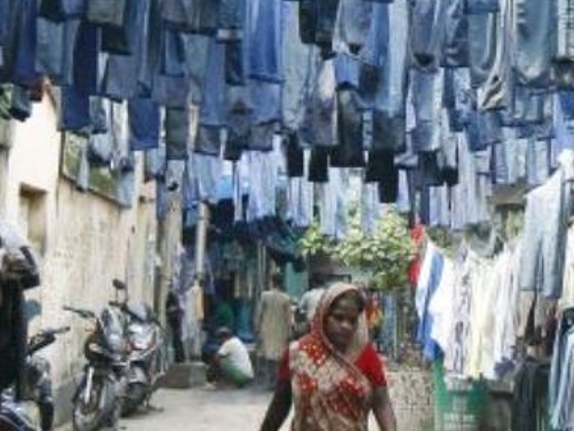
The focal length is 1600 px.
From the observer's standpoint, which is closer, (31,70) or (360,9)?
(360,9)

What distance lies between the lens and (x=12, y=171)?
16.1m

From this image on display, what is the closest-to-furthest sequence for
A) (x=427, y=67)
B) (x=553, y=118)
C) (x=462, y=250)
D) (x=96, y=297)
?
1. (x=427, y=67)
2. (x=553, y=118)
3. (x=462, y=250)
4. (x=96, y=297)

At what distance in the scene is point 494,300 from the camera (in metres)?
16.3

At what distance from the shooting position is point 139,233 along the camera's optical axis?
86.6ft

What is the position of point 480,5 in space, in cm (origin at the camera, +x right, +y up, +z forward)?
(94, 102, 778)

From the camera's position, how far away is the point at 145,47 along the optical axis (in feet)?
30.0

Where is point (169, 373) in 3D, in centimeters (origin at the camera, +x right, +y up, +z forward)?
(-195, -264, 2670)

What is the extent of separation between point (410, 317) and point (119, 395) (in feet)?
19.2

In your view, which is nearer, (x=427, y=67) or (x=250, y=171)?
(x=427, y=67)

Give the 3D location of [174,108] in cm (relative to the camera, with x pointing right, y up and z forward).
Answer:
(-76, 72, 1082)

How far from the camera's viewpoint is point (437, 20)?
870 cm

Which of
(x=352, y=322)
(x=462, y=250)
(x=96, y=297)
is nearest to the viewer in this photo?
(x=352, y=322)

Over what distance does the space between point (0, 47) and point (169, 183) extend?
1387 cm

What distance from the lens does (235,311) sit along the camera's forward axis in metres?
36.0

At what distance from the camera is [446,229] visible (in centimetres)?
1848

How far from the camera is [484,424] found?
59.5ft

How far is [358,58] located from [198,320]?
22817mm

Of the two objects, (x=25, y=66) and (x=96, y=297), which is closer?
(x=25, y=66)

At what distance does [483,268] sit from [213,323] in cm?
1722

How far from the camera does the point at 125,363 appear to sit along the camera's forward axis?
1832 centimetres

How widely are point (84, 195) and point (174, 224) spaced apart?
9761mm

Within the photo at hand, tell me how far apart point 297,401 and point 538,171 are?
7441 millimetres
